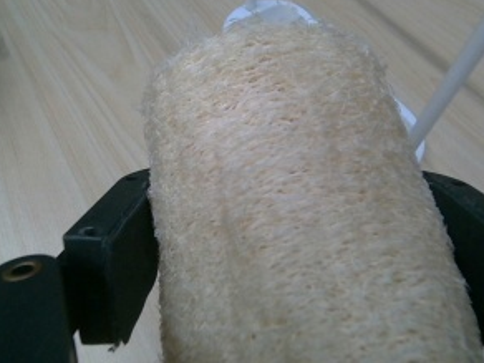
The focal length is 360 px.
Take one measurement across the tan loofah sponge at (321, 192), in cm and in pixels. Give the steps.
True span ≈ 5.7 cm
Opposite edges: (151, 203), (426, 186)
Span in the image = √((426 − 151)² + (203 − 186)²) = 276 px
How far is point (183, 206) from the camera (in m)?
0.069
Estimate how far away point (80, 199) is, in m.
0.205
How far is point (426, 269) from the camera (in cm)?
6.1
